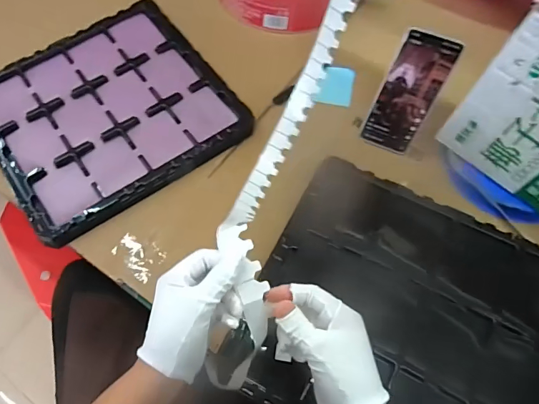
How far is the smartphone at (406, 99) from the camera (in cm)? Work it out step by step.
Edge pixels: (438, 35), (382, 148)
Real size parallel to the image plane ≈ 18.2 cm
Size in the image = sqrt((438 - 382)^2 + (148 - 35)^2) = 126 px
Focal length ≈ 410 px
Depth = focal length * real size / size in the image = 410 * 18.2 / 126 = 59.2 cm
